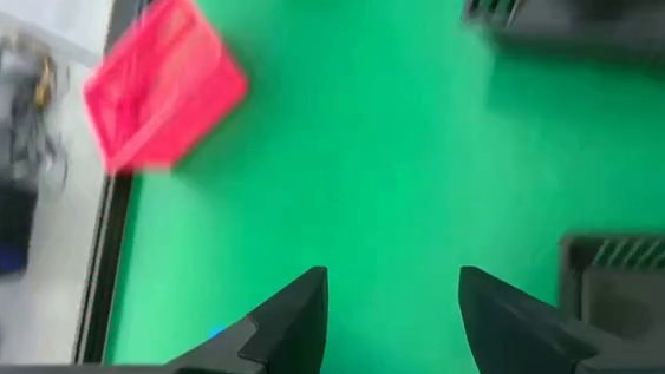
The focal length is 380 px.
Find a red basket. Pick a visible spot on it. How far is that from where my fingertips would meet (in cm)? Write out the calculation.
Where the fingertips would meet: pixel (396, 282), depth ≈ 11.0 cm
Red basket: pixel (164, 87), depth ≈ 41.4 cm
Forward = object depth − fingertip depth = 41.4 − 11.0 = 30.4 cm
Right of the fingertips ≈ -22.4 cm
Down from the fingertips ≈ -15.9 cm
Distance = √(forward² + right² + down²) = √(30.4² + (-22.4)² + (-15.9)²) = 41.0 cm
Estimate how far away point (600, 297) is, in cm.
22.8
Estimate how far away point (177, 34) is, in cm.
38.3
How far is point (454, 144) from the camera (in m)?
0.28
